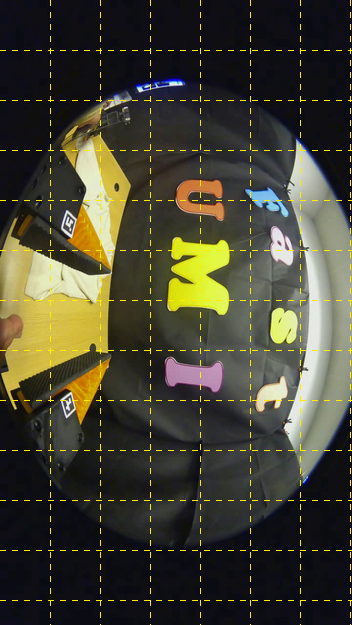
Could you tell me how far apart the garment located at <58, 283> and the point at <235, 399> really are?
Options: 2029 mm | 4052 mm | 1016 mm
1016 mm
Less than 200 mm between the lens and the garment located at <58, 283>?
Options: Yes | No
No
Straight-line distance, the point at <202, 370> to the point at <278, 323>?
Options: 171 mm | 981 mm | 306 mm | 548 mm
548 mm
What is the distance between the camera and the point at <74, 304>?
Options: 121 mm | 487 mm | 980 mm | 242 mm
487 mm
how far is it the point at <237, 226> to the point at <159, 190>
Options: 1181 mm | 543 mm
543 mm
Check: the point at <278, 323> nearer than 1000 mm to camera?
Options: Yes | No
Yes
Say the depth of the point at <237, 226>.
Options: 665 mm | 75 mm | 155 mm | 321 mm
665 mm
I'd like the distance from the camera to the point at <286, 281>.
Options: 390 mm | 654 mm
654 mm
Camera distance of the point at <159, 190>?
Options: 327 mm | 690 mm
690 mm
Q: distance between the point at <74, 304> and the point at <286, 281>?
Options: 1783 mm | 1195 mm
1195 mm
